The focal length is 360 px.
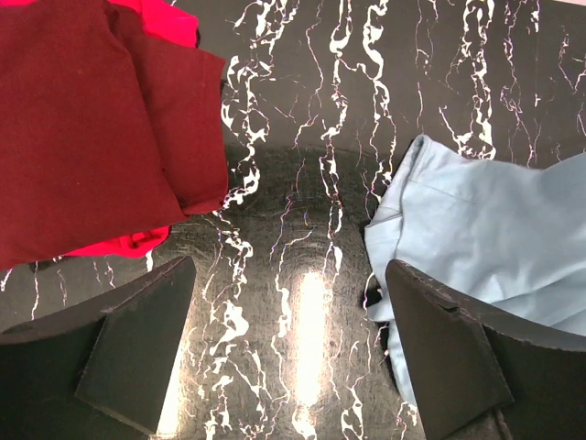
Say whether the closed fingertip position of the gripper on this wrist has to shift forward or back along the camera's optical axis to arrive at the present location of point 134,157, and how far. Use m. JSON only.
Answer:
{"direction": "forward", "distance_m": 0.129}

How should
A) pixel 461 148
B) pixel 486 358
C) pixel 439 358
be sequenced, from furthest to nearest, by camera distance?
pixel 461 148, pixel 439 358, pixel 486 358

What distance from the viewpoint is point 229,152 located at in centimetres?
38.1

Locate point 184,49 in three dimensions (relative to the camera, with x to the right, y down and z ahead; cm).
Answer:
(-10.4, -16.4, 33.5)

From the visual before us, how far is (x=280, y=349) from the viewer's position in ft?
1.26

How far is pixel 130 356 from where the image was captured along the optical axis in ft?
0.31

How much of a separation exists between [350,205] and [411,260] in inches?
3.69

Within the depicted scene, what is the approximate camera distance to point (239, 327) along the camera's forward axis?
0.38m

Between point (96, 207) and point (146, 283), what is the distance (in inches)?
7.70

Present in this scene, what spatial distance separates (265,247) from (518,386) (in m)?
0.33

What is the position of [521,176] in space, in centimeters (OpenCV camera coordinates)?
(25.8, -5.3, 40.2)

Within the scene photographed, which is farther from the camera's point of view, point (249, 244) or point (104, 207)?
point (249, 244)

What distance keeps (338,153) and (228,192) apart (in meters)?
0.13

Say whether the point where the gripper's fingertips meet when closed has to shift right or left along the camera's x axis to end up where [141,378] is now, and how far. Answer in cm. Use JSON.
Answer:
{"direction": "left", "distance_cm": 4.1}

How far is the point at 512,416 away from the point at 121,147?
29.2 cm

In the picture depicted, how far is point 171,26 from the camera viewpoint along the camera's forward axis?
35.5cm

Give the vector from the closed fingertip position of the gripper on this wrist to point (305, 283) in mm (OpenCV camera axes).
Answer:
(14, 46, 241)

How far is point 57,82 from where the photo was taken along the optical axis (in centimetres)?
27.6

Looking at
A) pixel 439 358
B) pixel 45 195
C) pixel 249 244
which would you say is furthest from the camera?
pixel 249 244

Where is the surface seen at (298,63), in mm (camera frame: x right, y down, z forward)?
(5, -177, 396)

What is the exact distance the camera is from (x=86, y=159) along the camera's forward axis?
0.27 m

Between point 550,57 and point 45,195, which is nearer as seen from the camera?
point 45,195

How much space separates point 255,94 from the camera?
387 millimetres

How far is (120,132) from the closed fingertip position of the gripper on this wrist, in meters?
0.21

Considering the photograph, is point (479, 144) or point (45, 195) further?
point (479, 144)

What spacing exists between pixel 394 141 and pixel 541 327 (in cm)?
35.5

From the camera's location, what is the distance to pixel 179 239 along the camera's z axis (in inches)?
14.57
